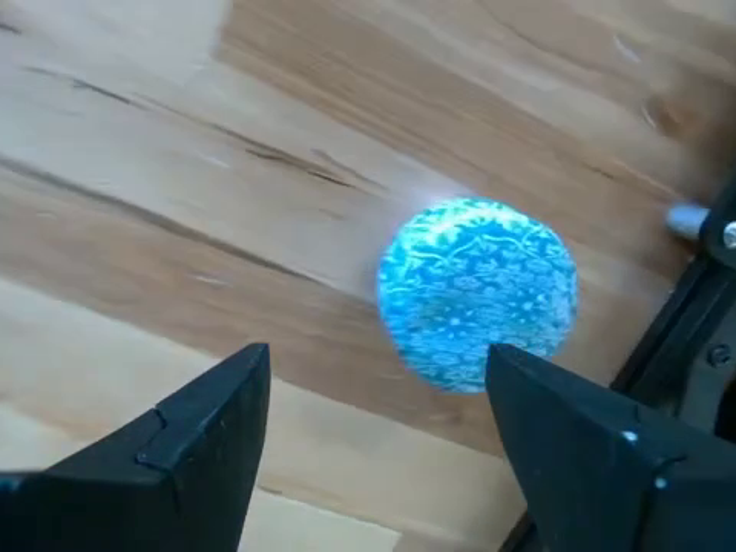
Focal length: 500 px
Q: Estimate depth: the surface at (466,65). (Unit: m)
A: about 0.174 meters
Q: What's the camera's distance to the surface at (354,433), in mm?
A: about 214 millimeters
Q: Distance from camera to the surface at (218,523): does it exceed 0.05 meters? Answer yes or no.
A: yes
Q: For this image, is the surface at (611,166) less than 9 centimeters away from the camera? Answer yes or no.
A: no
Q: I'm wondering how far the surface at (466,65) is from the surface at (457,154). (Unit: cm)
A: about 3.0 centimeters
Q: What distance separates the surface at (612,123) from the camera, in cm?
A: about 18.9 centimeters
